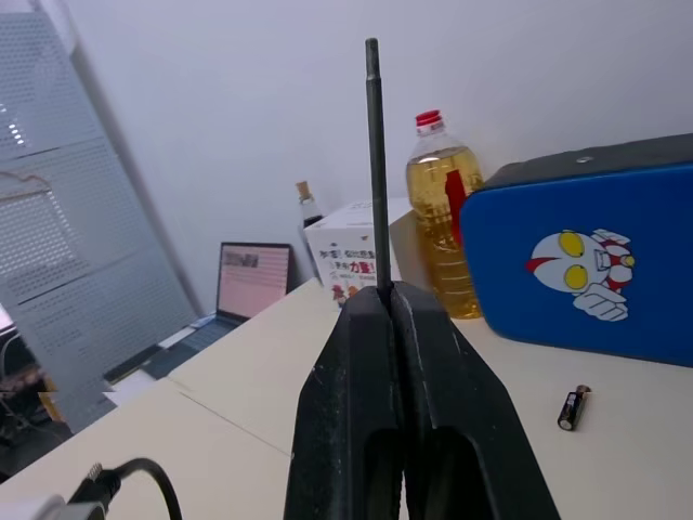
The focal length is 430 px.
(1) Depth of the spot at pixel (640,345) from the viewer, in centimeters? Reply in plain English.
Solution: 41.5 cm, roughly.
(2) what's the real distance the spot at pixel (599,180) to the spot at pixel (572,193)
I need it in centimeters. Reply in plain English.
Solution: I'd say 2.6 cm.
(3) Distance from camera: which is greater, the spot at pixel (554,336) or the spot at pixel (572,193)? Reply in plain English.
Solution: That's the spot at pixel (554,336).
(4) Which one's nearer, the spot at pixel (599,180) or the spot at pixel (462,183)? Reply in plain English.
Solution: Should be the spot at pixel (599,180).
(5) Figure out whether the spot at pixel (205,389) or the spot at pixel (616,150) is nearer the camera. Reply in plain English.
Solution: The spot at pixel (616,150) is nearer.
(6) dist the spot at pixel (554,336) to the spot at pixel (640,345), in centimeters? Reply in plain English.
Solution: Looks like 7.9 cm.
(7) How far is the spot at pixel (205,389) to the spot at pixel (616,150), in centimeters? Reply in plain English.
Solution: Around 60.7 cm.
